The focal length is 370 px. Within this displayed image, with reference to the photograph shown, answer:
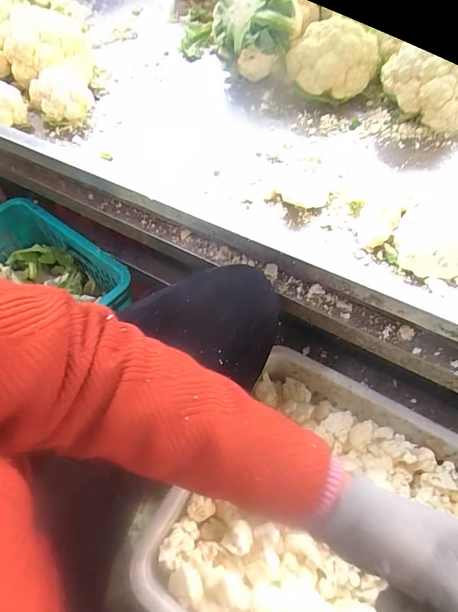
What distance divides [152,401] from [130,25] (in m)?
0.97

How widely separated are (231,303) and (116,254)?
1.281ft

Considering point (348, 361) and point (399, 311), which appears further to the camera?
point (348, 361)

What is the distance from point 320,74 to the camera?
2.263ft

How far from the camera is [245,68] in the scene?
0.76 m

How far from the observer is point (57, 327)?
22.7 centimetres

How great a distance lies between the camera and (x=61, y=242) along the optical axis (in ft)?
2.46

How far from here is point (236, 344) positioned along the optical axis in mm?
404

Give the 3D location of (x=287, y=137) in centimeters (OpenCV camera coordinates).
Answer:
(11.1, -31.9, 71.0)

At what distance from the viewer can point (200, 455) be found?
0.26 metres

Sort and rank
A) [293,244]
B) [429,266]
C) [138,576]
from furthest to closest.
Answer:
[293,244]
[429,266]
[138,576]

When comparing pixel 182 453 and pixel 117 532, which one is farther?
pixel 117 532

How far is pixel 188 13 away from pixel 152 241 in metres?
0.74

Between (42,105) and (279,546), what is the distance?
0.82 meters

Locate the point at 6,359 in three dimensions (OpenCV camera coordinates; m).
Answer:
(-0.115, 0.028, 0.193)

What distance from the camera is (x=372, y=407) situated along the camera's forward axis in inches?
20.98

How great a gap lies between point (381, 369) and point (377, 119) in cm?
48.9

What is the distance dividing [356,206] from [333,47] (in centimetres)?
32.4

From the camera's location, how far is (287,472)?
0.814ft

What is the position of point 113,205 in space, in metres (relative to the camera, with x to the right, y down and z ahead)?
(-0.182, -0.158, 0.590)

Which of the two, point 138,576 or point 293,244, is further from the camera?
point 293,244

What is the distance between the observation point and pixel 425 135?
2.307 feet

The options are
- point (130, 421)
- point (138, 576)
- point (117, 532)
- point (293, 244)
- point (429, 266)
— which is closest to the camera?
point (130, 421)
